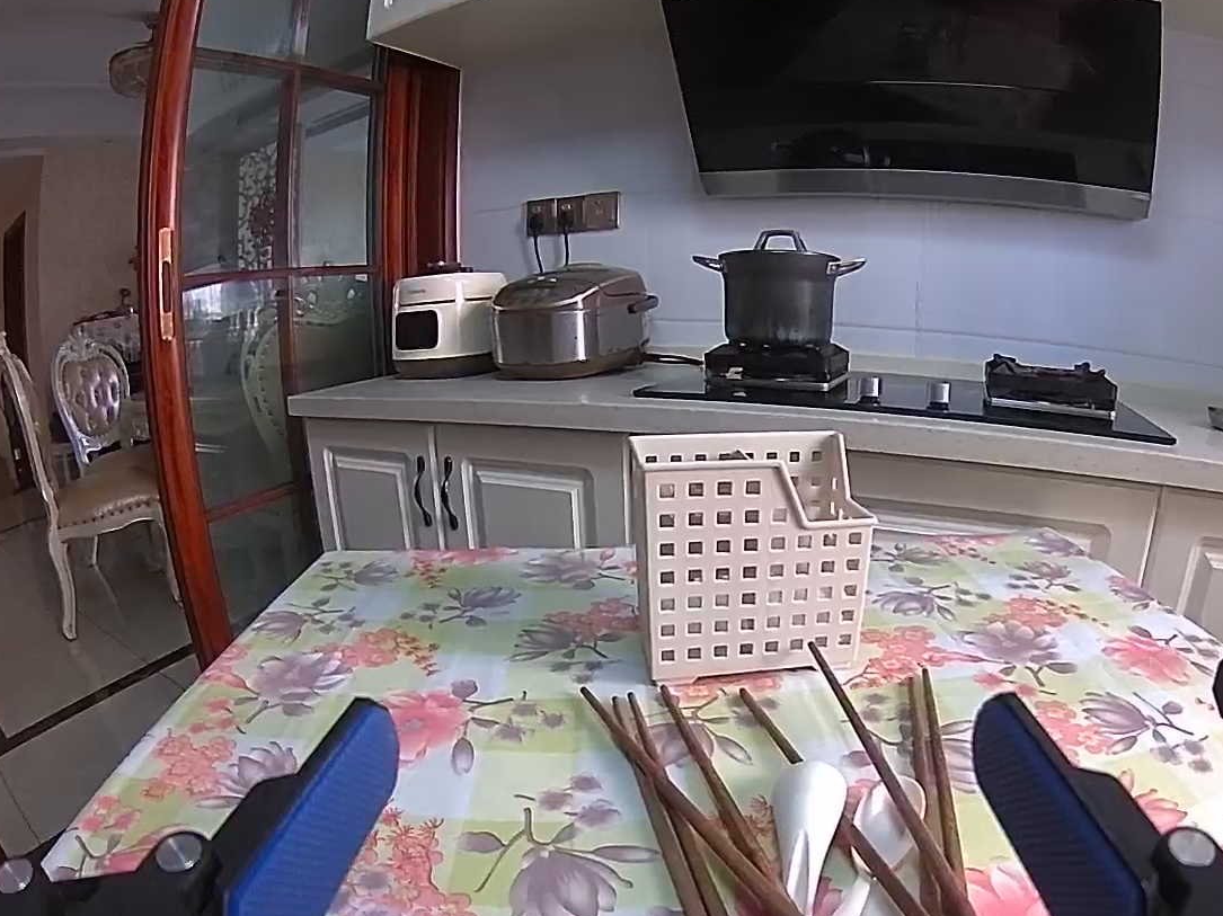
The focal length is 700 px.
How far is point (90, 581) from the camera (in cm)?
223.7
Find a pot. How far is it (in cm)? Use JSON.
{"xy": [774, 294], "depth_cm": 108.3}
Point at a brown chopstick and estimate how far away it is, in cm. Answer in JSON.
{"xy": [956, 899], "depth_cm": 24.2}
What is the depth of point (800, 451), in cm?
48.7
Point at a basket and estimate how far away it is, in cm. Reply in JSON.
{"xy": [755, 533], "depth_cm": 41.7}
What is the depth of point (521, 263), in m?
1.645
